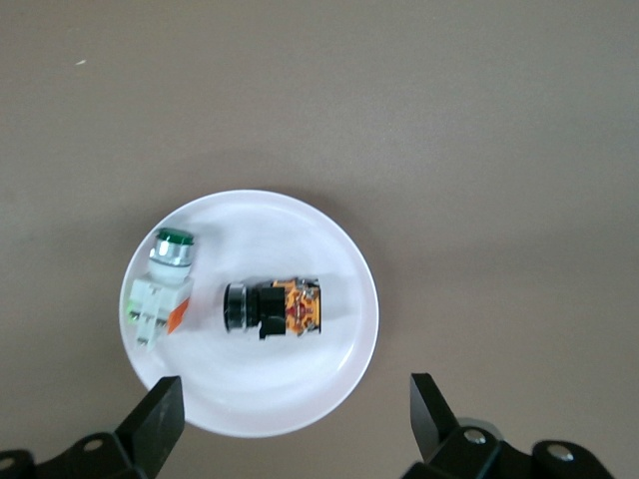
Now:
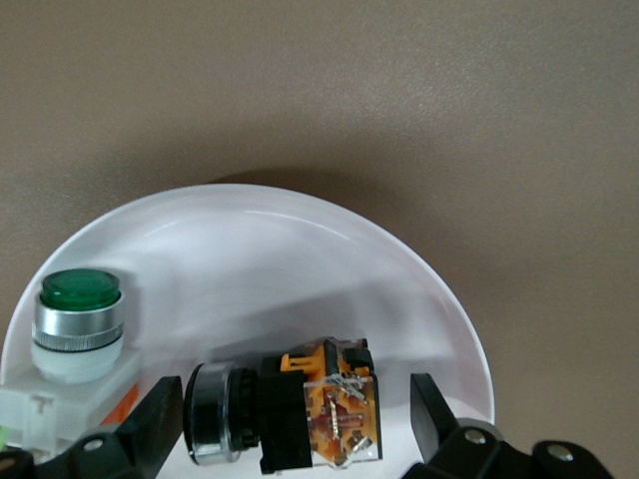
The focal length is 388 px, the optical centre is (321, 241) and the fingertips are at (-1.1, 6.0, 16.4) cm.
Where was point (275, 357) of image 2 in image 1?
[269, 283]
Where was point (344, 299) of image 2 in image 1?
[308, 257]
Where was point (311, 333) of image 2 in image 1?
[288, 273]
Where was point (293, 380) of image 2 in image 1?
[279, 289]
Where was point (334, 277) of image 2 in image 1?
[304, 244]
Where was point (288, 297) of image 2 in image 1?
[278, 252]
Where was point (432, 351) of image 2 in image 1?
[350, 285]
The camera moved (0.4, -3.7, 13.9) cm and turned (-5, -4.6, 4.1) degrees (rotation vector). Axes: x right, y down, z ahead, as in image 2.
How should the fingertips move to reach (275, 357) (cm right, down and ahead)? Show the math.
In image 1: (269, 283)
Lens distortion: small
With the camera's turn undone = (269, 283) rotated by (5, 4.6, -4.1) degrees = (303, 251)
Disparity in y = 251 − 357 = -106 px
Pixels from centre = 251 − 241 = 10 px
Depth = (focal length × move down − pixels from centre × move ahead) / disparity = (388 × (-3.7) − 10 × 13.9) / (-106) = (-1435.6 − 139) / (-106) = -1574.6 / (-106) = 14.9 cm
Right of the camera = (x − centre x) × depth / focal length = (275 − 321) × 14.9 / 388 = -1.8 cm
Down from the camera = (y − centre y) × depth / focal length = (357 − 241) × 14.9 / 388 = 4.5 cm
Offset = (right, down, depth) − fingertips = (-1.8, 4.5, 14.9) − (-1.1, 6.0, 16.4) = (-0.7, -1.5, -1.5) cm
Would closing now pinch that exact spot? maybe
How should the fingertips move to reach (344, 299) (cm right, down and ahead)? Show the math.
In image 1: (308, 257)
Lens distortion: small
With the camera's turn undone = (308, 257) rotated by (5, 4.6, -4.1) degrees = (339, 223)
Disparity in y = 223 − 299 = -76 px
Pixels from centre = 223 − 241 = -18 px
Depth = (focal length × move down − pixels from centre × move ahead) / disparity = (388 × (-3.7) − (-18) × 13.9) / (-76) = (-1435.6 − (-250.2)) / (-76) = -1185.4 / (-76) = 15.6 cm
Right of the camera = (x − centre x) × depth / focal length = (344 − 321) × 15.6 / 388 = 0.9 cm
Down from the camera = (y − centre y) × depth / focal length = (299 − 241) × 15.6 / 388 = 2.3 cm
Offset = (right, down, depth) − fingertips = (0.9, 2.3, 15.6) − (-1.1, 6.0, 16.4) = (2.0, -3.7, -0.8) cm
Would closing now pinch that exact spot? no
